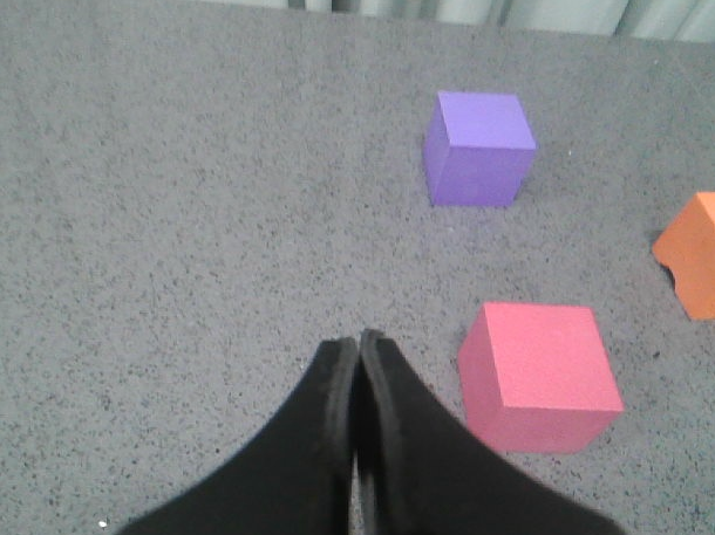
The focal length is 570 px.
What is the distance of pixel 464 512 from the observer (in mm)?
61

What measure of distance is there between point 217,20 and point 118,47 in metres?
0.099

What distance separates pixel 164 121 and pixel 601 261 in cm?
35.0

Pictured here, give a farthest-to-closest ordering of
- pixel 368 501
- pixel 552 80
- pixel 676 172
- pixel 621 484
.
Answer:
1. pixel 552 80
2. pixel 676 172
3. pixel 621 484
4. pixel 368 501

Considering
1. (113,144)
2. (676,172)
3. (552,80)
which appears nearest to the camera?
(113,144)

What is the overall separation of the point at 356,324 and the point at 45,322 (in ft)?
0.600

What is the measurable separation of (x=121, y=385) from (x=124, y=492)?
58 mm

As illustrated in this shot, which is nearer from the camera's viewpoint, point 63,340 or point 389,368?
point 389,368

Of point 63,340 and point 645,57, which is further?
point 645,57

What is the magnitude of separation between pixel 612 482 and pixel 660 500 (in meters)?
0.026

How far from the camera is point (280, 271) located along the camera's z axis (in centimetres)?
37.8

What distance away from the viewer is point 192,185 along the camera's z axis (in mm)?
417

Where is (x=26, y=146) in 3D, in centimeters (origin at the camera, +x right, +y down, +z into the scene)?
(-24.4, -8.9, 42.3)

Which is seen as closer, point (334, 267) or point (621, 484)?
point (621, 484)

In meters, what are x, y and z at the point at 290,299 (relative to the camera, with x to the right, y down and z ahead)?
(-0.043, 0.020, 0.366)

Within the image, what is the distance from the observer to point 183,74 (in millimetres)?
496

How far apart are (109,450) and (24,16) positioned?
435 millimetres

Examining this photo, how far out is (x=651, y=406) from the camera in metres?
0.346

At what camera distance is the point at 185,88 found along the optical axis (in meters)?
0.484

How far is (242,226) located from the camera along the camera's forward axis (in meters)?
0.398

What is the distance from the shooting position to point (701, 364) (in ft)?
1.207

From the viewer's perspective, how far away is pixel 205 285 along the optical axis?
0.366m

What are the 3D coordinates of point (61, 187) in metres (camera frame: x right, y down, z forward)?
(-0.207, -0.056, 0.403)
